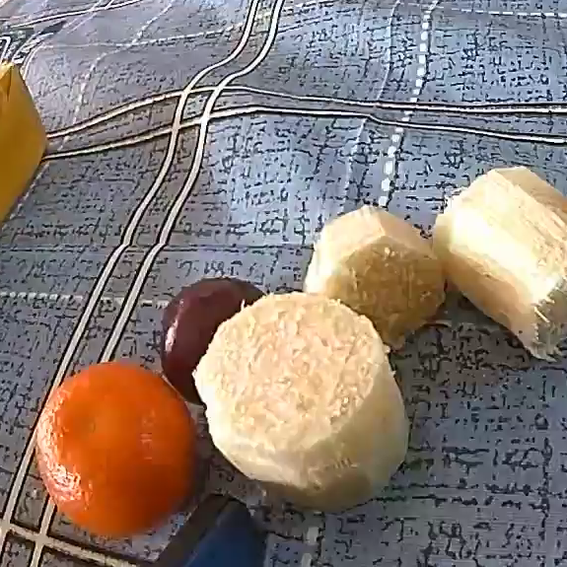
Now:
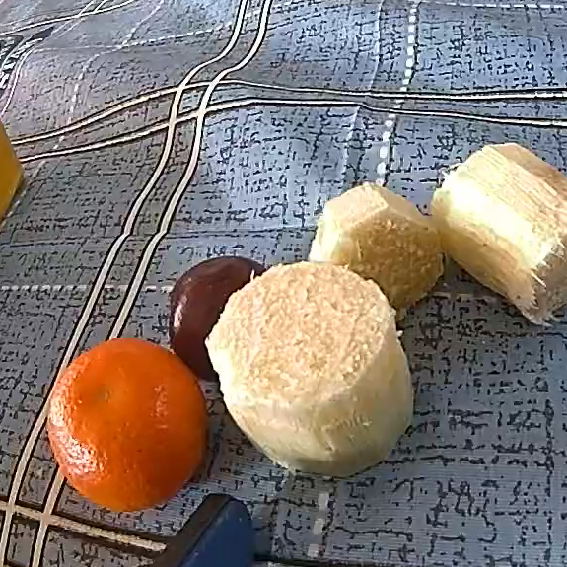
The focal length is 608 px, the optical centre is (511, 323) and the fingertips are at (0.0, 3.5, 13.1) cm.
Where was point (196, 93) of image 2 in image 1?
[201, 98]
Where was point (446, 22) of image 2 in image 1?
[459, 30]
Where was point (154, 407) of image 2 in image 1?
[140, 438]
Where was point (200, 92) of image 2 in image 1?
[205, 97]
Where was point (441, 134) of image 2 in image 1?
[448, 150]
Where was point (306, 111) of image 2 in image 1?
[311, 122]
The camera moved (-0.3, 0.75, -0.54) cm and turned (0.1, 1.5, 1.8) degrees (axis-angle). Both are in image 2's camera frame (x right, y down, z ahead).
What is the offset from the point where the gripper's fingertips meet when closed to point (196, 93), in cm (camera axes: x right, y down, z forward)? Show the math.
Match in image 1: (201, 98)
Lens distortion: too large to triangulate
Depth ≈ 18.9 cm
Right of the camera ≈ -11.5 cm
Down from the camera ≈ -8.4 cm
Offset = (right, down, depth) − fingertips = (-11.5, -8.4, 18.9) − (0.0, 3.5, 13.1) = (-11.5, -11.9, 5.8) cm
Between the fingers? no
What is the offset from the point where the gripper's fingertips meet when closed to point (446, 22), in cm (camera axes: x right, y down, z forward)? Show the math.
Match in image 1: (459, 30)
Lens distortion: too large to triangulate
Depth ≈ 21.5 cm
Right of the camera ≈ -2.6 cm
Down from the camera ≈ -11.7 cm
Offset = (right, down, depth) − fingertips = (-2.6, -11.7, 21.5) − (0.0, 3.5, 13.1) = (-2.6, -15.2, 8.4) cm
Between the fingers? no
